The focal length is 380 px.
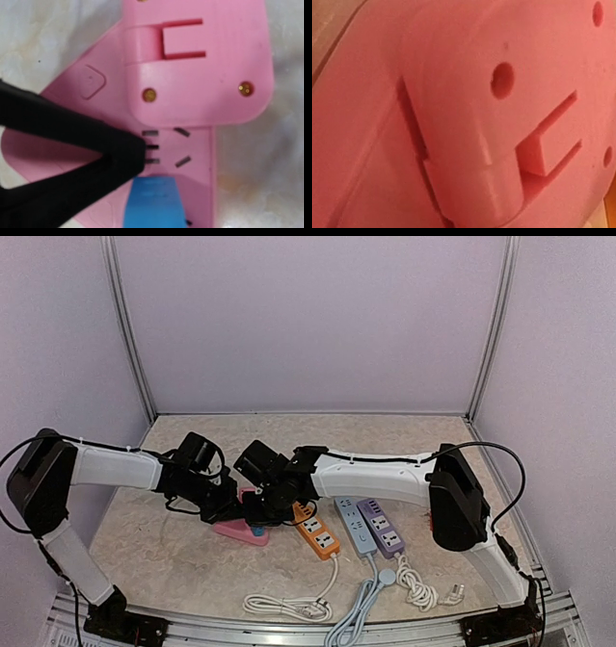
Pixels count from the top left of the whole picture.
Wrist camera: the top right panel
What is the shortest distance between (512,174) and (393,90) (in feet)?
0.084

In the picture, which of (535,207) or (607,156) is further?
(607,156)

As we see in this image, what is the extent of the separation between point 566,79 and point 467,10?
0.090 ft

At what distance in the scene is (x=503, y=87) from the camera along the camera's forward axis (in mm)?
63

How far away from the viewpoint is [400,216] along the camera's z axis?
0.068 m

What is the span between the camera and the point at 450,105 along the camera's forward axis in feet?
0.190

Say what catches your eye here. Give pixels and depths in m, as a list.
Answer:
- pink hinged block (515, 94): 0.064 m

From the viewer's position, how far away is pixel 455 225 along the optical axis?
72 mm

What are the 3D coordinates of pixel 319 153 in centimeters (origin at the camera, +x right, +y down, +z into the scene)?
(-2.6, 0.7, 6.4)

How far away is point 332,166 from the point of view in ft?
0.203

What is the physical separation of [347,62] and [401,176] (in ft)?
0.078

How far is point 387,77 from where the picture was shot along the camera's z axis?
0.063 metres

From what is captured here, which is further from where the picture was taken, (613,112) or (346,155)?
(613,112)

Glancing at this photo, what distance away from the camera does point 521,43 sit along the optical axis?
6.3 centimetres

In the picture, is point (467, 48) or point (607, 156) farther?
point (607, 156)

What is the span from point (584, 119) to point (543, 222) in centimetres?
2.5

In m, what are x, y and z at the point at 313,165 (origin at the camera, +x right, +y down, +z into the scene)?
(-0.027, 0.009, 0.064)

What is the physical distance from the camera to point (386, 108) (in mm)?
62
